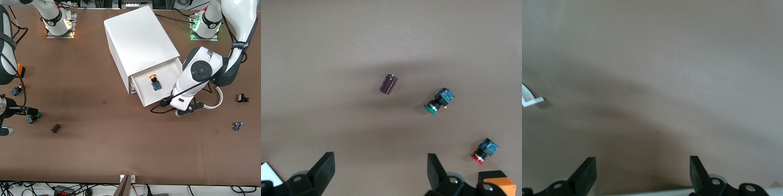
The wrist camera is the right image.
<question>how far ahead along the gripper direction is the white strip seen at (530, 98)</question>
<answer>0.146 m</answer>
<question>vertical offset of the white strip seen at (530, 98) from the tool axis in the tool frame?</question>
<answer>0.052 m up</answer>
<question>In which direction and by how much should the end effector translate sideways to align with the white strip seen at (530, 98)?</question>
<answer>0.232 m to the left</answer>
